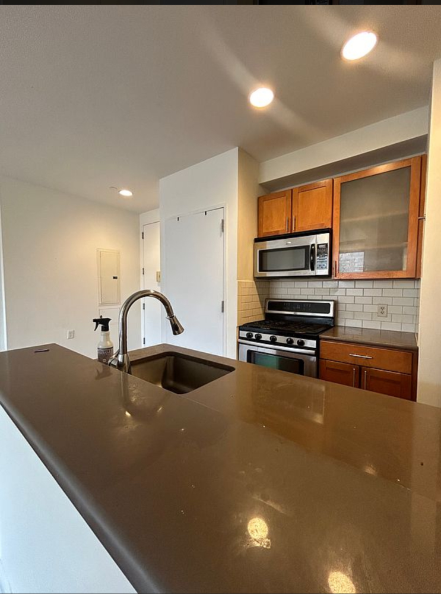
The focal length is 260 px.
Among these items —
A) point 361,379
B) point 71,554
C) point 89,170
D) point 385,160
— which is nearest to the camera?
point 71,554

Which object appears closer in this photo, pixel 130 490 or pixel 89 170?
pixel 130 490

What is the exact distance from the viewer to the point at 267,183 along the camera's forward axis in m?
2.72

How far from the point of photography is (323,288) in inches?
104

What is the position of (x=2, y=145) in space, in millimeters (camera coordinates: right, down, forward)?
(-1993, -1388, 2334)

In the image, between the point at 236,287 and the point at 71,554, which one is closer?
the point at 71,554

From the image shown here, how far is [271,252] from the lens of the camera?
259 centimetres

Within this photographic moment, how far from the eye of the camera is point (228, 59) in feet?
4.70

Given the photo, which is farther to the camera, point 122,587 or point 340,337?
point 340,337

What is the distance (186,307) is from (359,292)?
177cm

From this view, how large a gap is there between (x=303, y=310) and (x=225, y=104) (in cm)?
193

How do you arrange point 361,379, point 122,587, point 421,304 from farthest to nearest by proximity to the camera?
point 361,379
point 421,304
point 122,587

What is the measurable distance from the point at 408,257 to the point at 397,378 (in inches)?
35.6

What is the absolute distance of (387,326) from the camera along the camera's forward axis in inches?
89.5

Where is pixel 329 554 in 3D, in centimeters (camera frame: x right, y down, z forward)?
(14, 33, 32)

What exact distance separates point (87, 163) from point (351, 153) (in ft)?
8.42

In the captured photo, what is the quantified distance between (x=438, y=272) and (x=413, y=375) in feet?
2.30

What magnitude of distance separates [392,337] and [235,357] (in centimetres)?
132

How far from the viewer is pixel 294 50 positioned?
4.51 ft

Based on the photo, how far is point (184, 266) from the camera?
2.87 metres

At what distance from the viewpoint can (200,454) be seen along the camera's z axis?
20.5 inches

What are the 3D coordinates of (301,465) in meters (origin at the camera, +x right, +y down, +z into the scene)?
(0.16, 0.33, 0.50)

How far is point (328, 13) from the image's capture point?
1.19m
